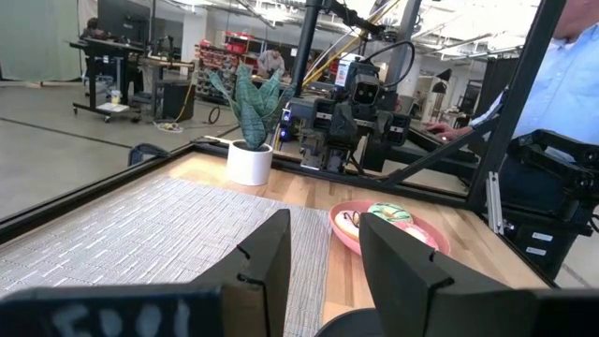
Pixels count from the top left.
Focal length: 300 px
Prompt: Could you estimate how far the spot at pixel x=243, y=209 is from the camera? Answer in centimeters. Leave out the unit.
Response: 50.1

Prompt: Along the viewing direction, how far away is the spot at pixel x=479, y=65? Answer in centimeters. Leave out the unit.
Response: 369.6

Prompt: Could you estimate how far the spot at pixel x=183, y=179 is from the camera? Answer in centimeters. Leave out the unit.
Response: 57.6

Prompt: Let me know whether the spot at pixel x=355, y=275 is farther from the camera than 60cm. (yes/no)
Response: No.

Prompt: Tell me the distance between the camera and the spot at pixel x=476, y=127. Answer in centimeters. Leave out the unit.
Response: 68.0

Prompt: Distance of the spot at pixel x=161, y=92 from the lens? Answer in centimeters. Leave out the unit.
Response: 327.0

